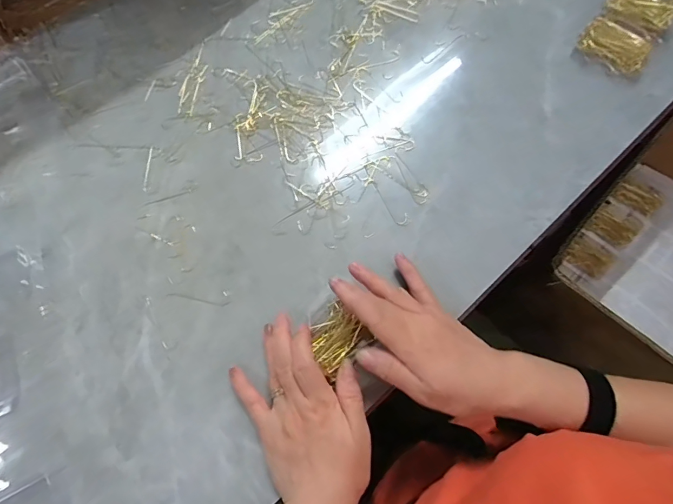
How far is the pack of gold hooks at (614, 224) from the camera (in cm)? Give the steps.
Edges: (594, 212), (635, 237)
Actual size ≈ 7.4 cm
Size in the image = √((635 - 594)² + (237 - 212)²) = 48 px
Focal length ≈ 430 px
Depth = focal length · actual size / size in the image = 430 · 7.4 / 48 = 66.3 cm
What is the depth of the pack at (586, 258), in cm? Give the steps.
Edges: (569, 243), (609, 269)
Actual size ≈ 7.2 cm
Size in the image = √((609 - 569)² + (269 - 243)²) = 48 px
Depth = focal length · actual size / size in the image = 430 · 7.2 / 48 = 64.5 cm
